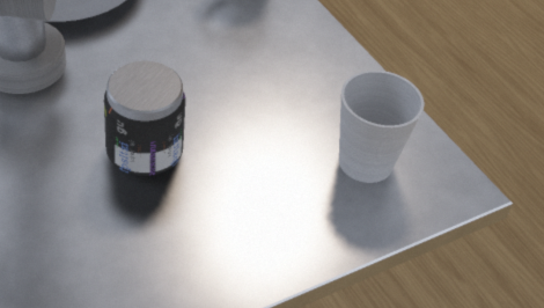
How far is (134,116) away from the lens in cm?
92.6

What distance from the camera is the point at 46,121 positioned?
103.7 cm

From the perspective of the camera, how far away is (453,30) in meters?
2.400

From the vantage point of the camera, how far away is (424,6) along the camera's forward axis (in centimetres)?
246.1

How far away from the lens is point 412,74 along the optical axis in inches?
89.15

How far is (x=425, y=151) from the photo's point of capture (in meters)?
1.069

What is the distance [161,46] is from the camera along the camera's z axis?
1147 millimetres

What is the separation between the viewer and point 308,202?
39.26 inches

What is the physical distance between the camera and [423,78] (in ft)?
7.413
